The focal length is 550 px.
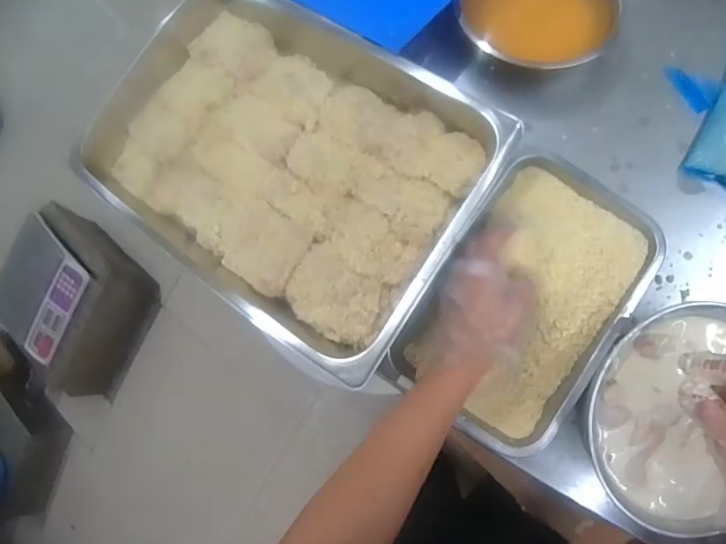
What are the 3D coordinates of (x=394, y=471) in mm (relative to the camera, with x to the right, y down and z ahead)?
(21, 159, 418)

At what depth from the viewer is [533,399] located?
0.568 m

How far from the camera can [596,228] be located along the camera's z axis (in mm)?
572

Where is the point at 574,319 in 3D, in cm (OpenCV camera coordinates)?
(22.6, 5.1, 55.3)

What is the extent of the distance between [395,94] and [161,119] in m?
0.327

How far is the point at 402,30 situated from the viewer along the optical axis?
0.599m

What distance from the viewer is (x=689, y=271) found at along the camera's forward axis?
1.861 ft

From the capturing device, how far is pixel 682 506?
43.6 cm

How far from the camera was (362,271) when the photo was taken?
0.600 meters

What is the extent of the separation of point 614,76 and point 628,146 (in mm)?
102

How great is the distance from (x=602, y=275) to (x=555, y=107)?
24.0cm

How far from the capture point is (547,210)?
1.909 ft

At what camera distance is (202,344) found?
1.543 m

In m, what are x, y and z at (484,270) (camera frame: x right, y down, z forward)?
(0.115, -0.002, 0.508)

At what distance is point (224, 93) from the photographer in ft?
2.318

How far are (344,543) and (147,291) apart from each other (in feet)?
4.334
